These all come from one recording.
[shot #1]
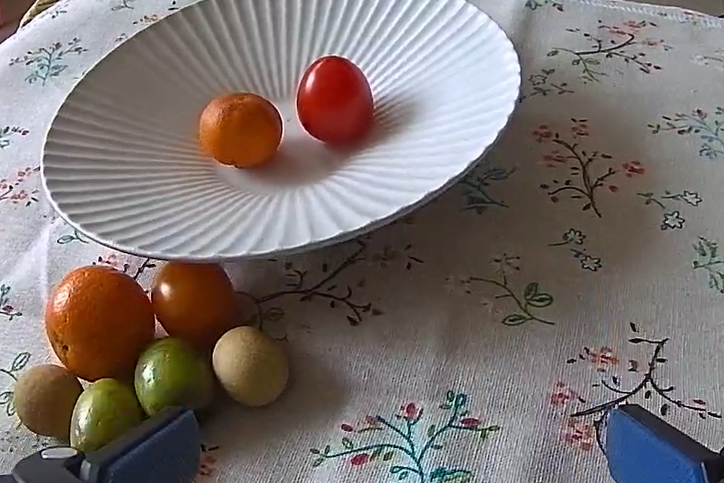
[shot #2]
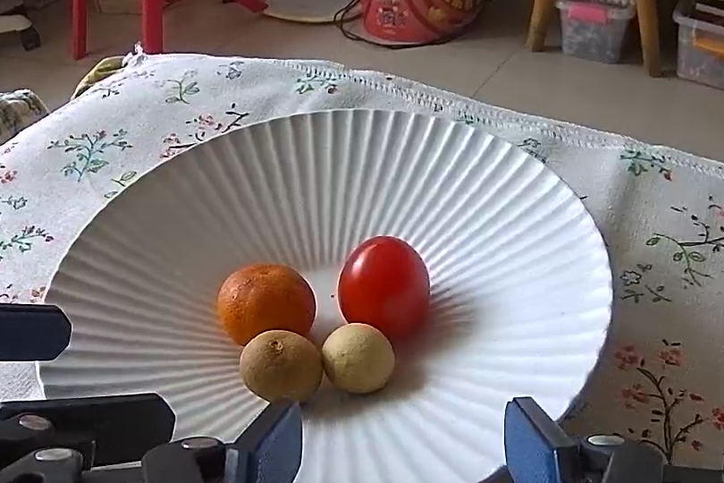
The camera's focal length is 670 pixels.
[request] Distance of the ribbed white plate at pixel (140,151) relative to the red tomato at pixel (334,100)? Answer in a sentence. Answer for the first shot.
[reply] I'd say 9.1 centimetres.
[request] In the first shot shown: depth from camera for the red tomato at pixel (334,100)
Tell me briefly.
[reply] Close to 27.4 centimetres.
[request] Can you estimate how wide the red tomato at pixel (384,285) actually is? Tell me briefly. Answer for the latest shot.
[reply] 3.4 centimetres, roughly.
